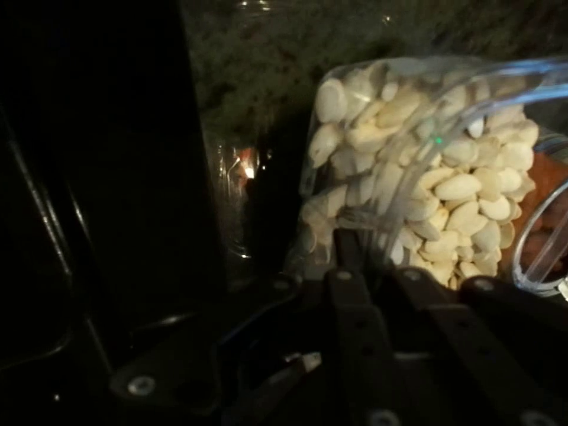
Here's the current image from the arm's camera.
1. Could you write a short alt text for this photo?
A robot gripper reaches toward a clear container of pale seeds on a dark speckled counter.
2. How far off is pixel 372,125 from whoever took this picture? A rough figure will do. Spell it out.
Sixteen centimetres
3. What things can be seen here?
A black gripper, a clear container of whitish seeds, part of another clear container with reddish-brown contents, a glossy black object and a mottled counter.
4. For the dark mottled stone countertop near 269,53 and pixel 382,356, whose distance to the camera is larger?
The dark mottled stone countertop near 269,53
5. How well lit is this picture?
Dim, with dark shadows
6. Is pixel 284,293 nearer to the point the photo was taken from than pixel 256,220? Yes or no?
Yes
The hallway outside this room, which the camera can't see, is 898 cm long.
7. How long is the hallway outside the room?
898 cm
